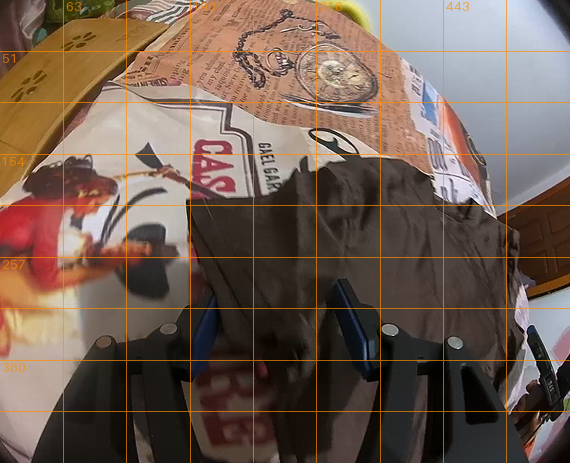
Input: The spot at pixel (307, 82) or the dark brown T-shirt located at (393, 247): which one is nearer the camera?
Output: dark brown T-shirt located at (393, 247)
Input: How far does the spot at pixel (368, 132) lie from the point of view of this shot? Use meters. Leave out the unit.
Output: 0.263
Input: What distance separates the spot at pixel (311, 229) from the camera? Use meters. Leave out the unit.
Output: 0.152
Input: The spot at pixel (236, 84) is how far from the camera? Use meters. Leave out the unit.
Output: 0.227
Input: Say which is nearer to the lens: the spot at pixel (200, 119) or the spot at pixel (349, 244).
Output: spot at pixel (349, 244)
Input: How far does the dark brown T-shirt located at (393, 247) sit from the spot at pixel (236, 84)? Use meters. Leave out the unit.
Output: 0.236
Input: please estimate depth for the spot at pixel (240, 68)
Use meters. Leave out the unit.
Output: 0.233
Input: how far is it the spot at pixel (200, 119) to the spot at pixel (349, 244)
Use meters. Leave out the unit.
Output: 0.183
